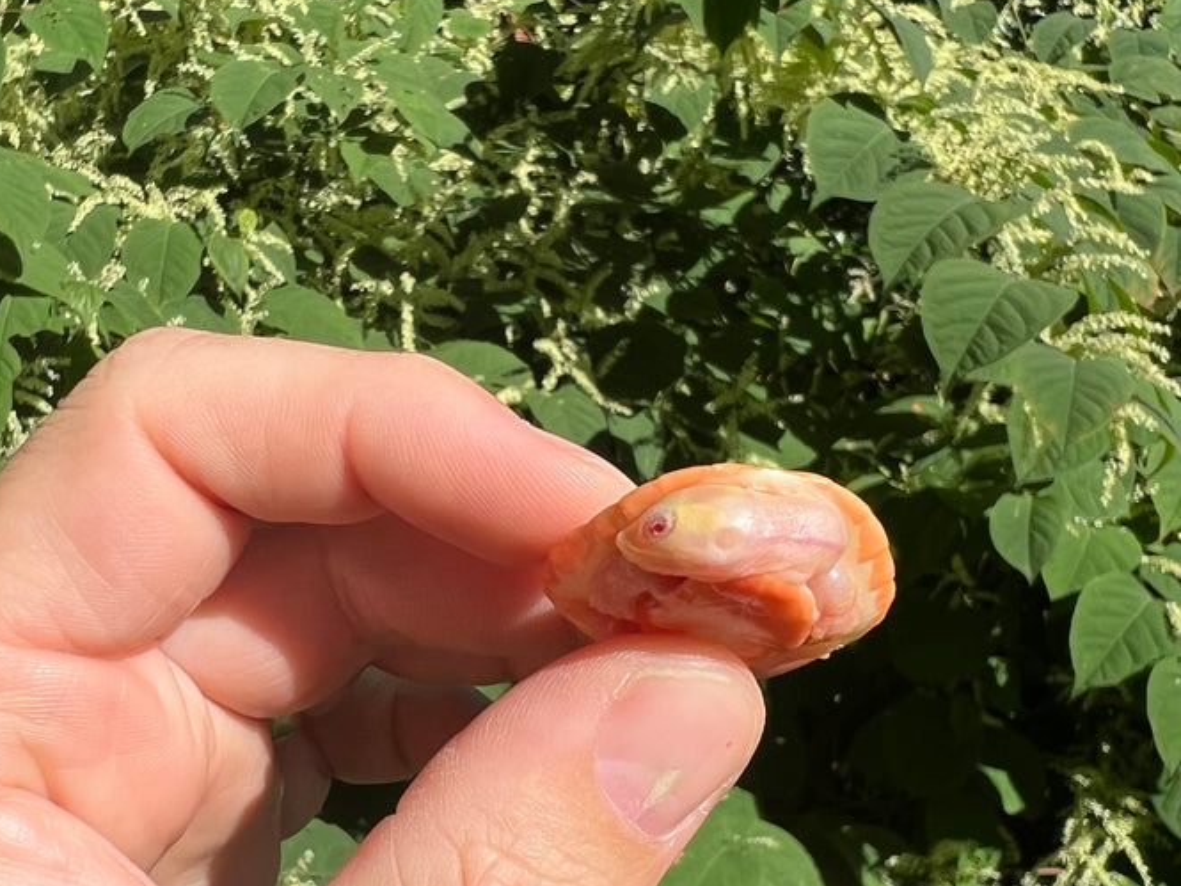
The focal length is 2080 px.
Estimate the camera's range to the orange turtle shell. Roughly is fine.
16 cm
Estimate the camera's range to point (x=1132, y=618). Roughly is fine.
23 cm
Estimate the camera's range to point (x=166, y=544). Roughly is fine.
20 cm
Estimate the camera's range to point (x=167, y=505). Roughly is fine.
19 cm
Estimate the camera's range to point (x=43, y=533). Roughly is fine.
19 cm
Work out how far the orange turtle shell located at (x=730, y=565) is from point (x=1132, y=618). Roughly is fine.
9 cm
